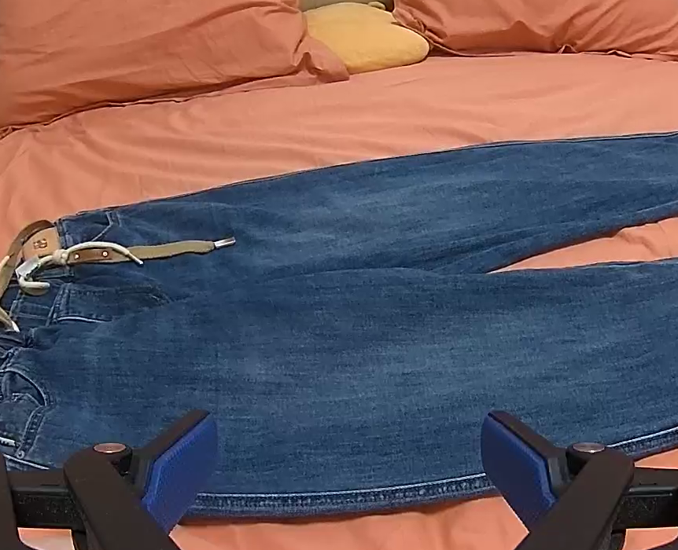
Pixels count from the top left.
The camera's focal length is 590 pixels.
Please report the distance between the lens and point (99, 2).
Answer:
95.4 cm
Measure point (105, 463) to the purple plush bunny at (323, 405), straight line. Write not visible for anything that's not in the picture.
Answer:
not visible
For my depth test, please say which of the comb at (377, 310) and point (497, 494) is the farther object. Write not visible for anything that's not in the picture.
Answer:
not visible
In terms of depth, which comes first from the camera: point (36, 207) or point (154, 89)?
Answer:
point (36, 207)
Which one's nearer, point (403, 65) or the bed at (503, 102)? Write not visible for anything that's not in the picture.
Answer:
the bed at (503, 102)
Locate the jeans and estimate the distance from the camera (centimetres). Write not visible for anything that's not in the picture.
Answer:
(385, 338), 49.7 cm
